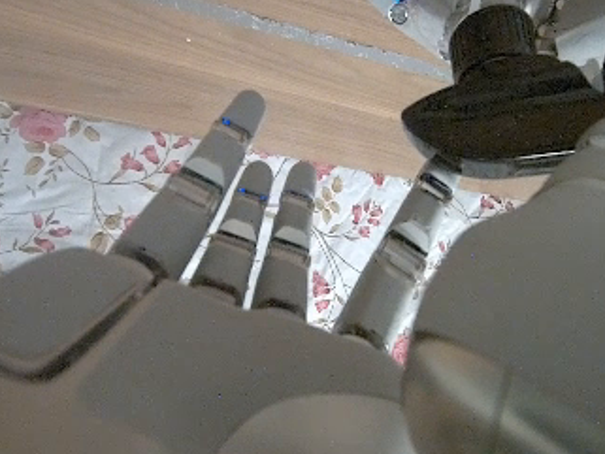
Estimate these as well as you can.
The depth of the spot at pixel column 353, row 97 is 46 cm.
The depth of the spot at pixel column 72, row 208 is 55 cm.
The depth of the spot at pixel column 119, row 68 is 44 cm.
